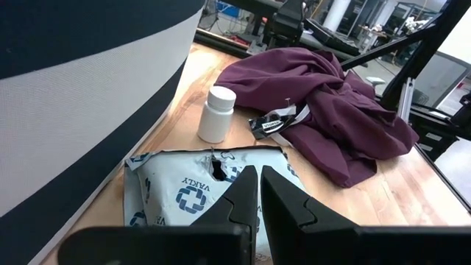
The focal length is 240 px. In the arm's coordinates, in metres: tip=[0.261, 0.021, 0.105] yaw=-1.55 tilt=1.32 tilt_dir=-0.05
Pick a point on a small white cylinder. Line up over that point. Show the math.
Small white cylinder: pixel (218, 109)
Going straight down, the gripper lands: below the picture
Error right in the picture ≈ -0.015 m
Error up in the picture ≈ 0.188 m
Picture right, in the arm's axes = (cos(yaw), sin(yaw)) = (cos(-1.55), sin(-1.55)) = (0.021, -1.000)
Picture up, in the arm's axes = (-sin(yaw), cos(yaw)) = (1.000, 0.021)
Move = error right · picture right + error up · picture up = -0.015 · (0.021, -1.000) + 0.188 · (1.000, 0.021) = (0.188, 0.019) m
Target = tip + move = (0.261, 0.021) + (0.188, 0.019) = (0.449, 0.040) m
Length of the move = √(0.188² + 0.019²) = 0.189 m
Lined up before moving (within 0.02 m)? 0.189 ≥ 0.02, so no
